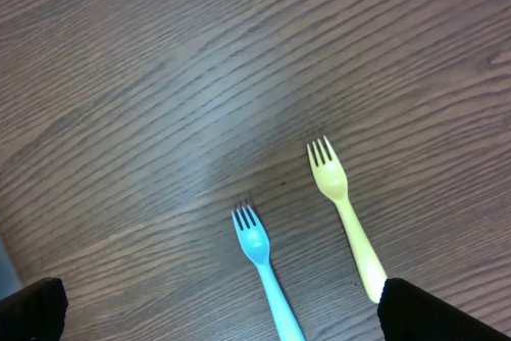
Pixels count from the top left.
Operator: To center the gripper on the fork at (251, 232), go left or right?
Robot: right
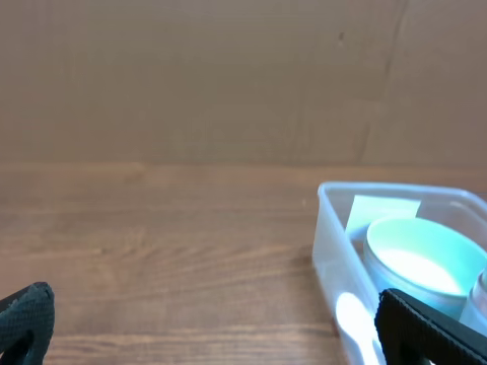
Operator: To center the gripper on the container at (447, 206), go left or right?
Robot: right
